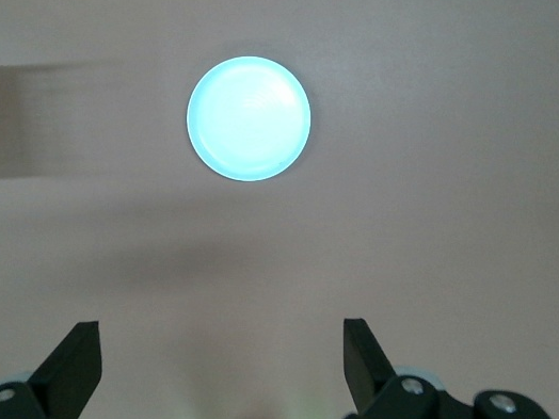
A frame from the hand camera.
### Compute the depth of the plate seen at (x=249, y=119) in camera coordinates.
It's roughly 62.6 cm from the lens.

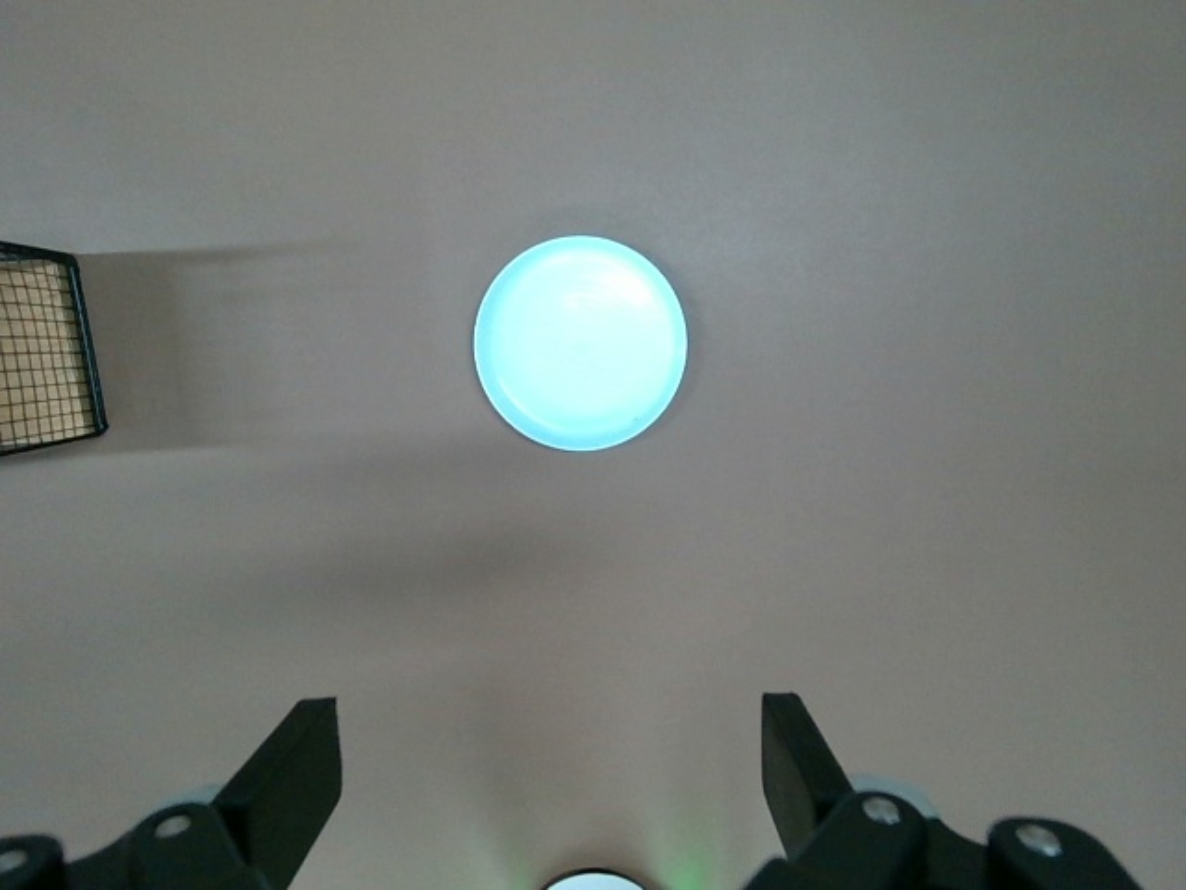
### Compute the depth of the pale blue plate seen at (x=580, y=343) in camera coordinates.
It's roughly 63.1 cm from the lens.

